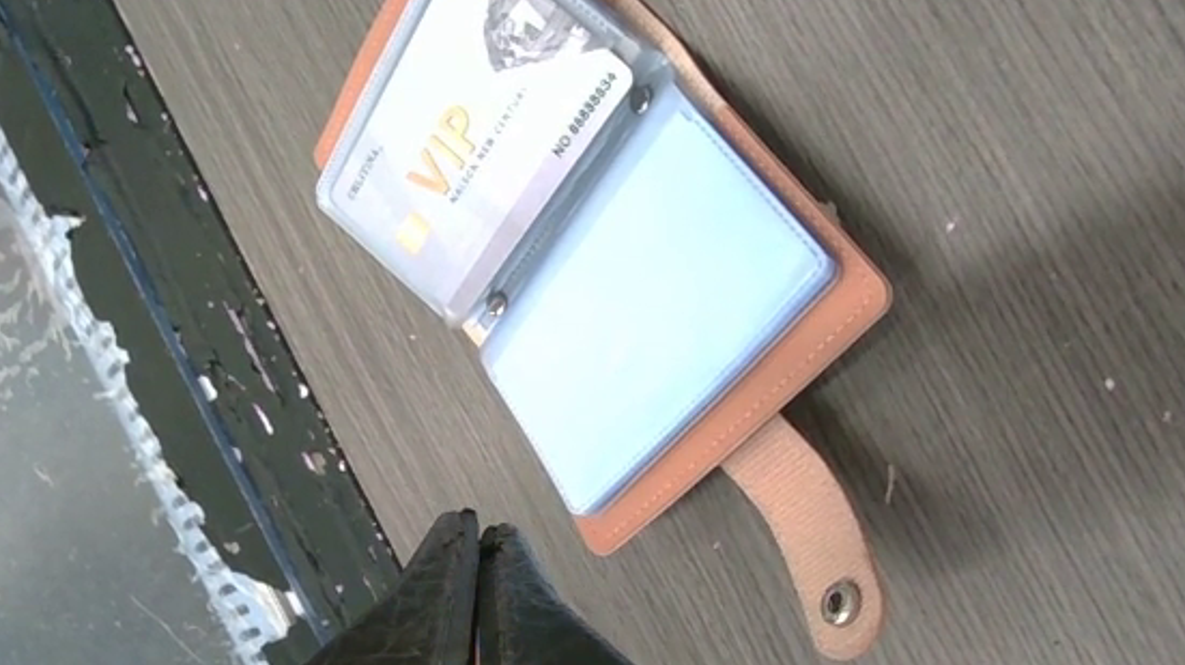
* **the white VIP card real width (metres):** 0.05
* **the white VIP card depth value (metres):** 0.23
